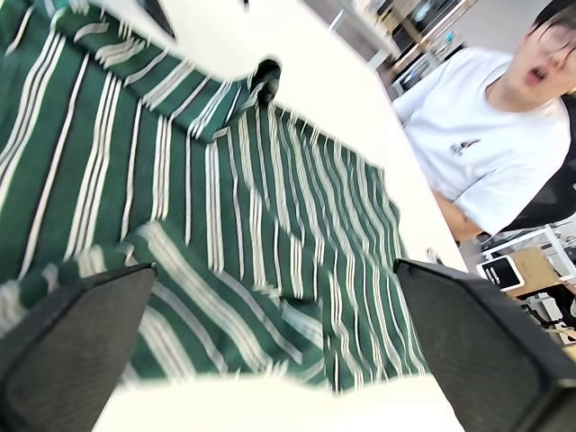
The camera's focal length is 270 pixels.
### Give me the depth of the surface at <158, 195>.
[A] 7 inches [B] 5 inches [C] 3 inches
A

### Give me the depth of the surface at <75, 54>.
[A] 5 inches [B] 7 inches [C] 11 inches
B

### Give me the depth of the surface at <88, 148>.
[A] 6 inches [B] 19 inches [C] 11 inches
A

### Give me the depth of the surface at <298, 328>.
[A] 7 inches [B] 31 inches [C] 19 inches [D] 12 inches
A

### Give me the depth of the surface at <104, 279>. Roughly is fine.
3 inches

